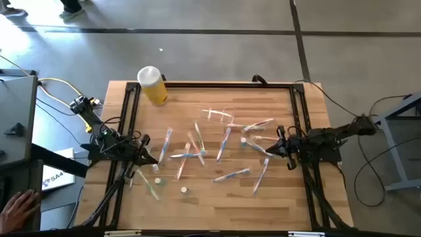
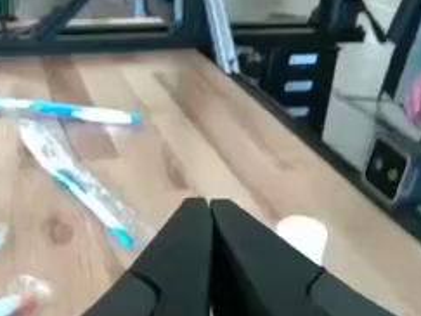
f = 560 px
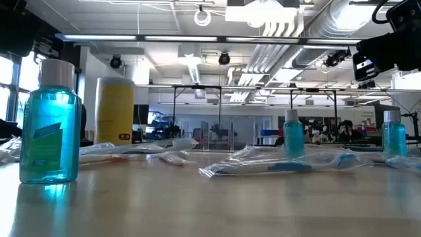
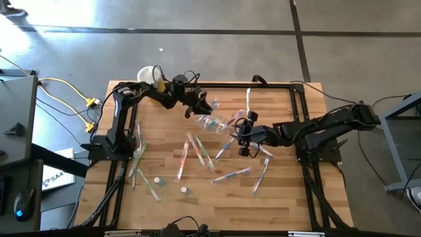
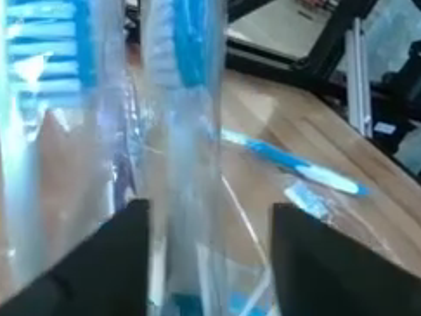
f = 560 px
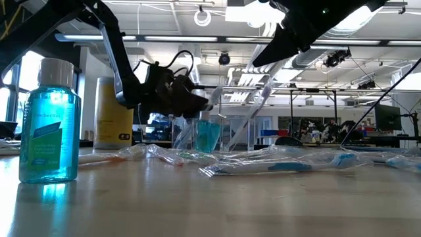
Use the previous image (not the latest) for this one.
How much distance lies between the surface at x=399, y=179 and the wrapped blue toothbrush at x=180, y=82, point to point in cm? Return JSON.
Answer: {"answer_cm": 56.0}
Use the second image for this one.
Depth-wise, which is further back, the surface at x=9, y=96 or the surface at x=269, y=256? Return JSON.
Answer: {"answer": "surface at x=9, y=96"}
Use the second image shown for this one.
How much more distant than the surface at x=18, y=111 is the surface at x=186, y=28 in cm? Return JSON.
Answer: {"answer_cm": 22.8}
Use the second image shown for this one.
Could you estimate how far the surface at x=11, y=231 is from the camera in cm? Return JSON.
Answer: {"answer_cm": 38.8}
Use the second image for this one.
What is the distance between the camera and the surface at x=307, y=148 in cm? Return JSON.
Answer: {"answer_cm": 55.3}
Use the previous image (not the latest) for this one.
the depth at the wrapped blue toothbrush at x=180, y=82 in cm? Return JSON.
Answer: {"answer_cm": 9.5}
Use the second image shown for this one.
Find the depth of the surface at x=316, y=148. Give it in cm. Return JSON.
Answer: {"answer_cm": 55.4}
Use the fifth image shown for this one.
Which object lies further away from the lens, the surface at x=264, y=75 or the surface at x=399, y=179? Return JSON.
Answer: {"answer": "surface at x=264, y=75"}
